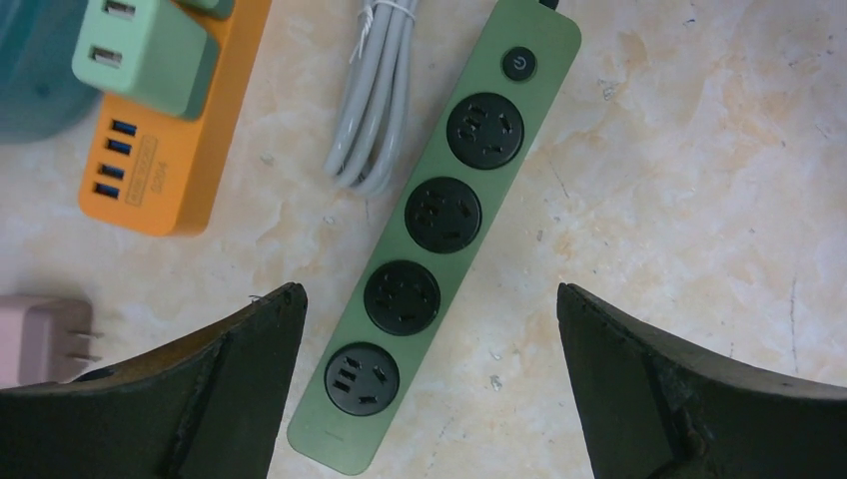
With the camera turned upside down around its lens axis, which side of the green power strip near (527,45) would the pink plug be on, left or right?

Right

If a strip of tape covers one side edge of the picture far enough to hide the green power strip but not the pink plug, which edge is it on: right or left?

Right

